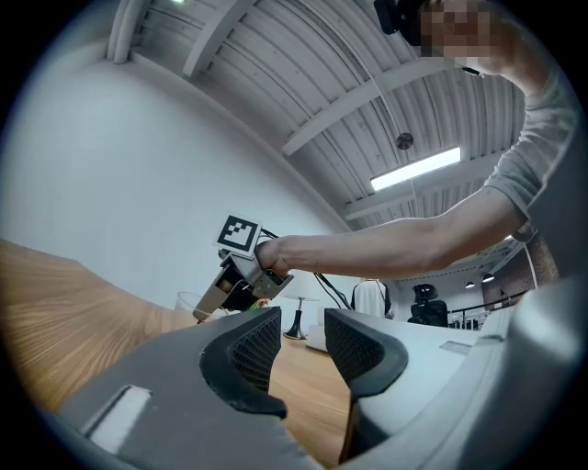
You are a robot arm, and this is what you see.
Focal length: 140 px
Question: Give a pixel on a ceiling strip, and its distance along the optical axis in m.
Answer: [415, 168], 1.16 m

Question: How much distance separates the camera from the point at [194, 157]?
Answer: 0.95 m

